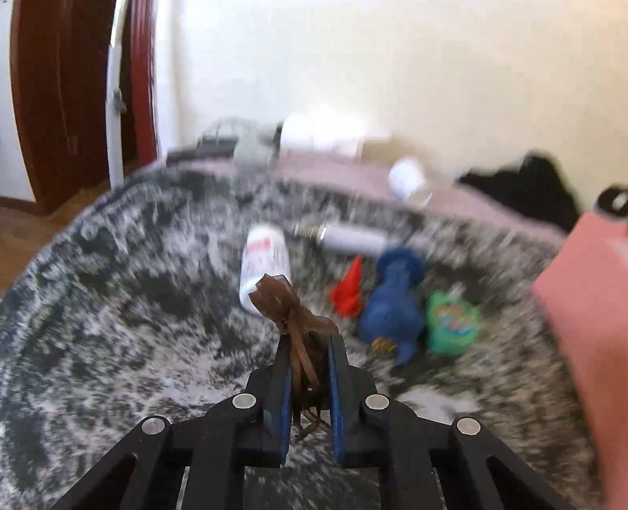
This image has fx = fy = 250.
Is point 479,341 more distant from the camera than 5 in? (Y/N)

Y.

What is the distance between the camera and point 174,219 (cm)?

Depth: 28.7 cm.

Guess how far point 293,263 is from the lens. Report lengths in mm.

Roughly 255 mm from the viewpoint.

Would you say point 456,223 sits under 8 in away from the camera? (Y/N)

N.

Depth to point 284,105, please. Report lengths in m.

About 0.536 m from the camera.

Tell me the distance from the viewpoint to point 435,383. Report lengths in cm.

Somewhere near 17.4 cm.

